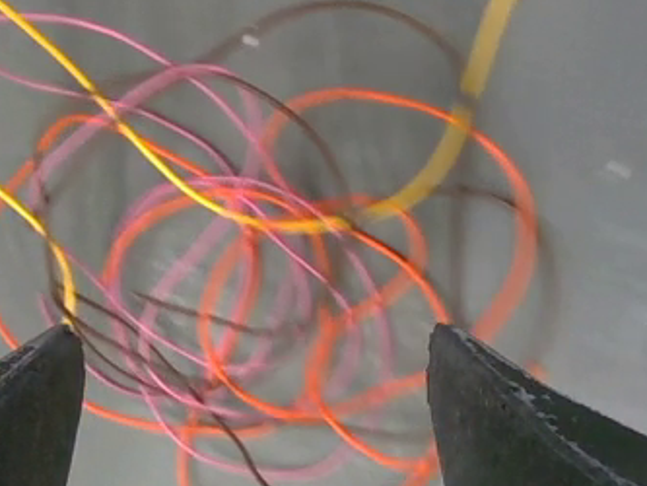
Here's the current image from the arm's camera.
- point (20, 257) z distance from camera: 26.7 cm
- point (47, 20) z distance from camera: 24.5 cm
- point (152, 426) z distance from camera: 26.9 cm
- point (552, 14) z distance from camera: 21.1 cm
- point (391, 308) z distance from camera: 23.9 cm
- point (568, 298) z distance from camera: 22.6 cm
